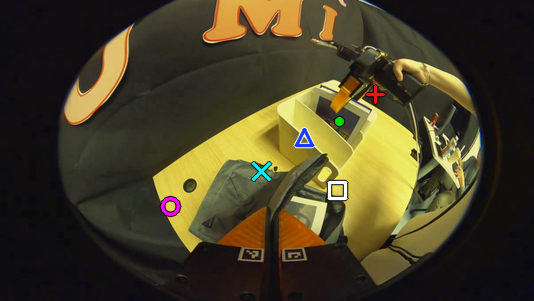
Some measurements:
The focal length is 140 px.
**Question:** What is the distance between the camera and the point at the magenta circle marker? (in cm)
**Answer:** About 38.3 centimeters

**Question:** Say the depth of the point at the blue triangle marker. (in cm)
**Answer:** About 32.7 centimeters

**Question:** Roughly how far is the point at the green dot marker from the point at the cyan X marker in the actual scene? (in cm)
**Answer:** About 29.4 centimeters

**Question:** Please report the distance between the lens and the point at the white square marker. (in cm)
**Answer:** About 40.4 centimeters

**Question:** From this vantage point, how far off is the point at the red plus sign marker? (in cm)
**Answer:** About 81.0 centimeters

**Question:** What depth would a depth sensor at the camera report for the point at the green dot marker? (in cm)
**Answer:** About 36.9 centimeters

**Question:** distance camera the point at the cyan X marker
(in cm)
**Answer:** About 43.1 centimeters

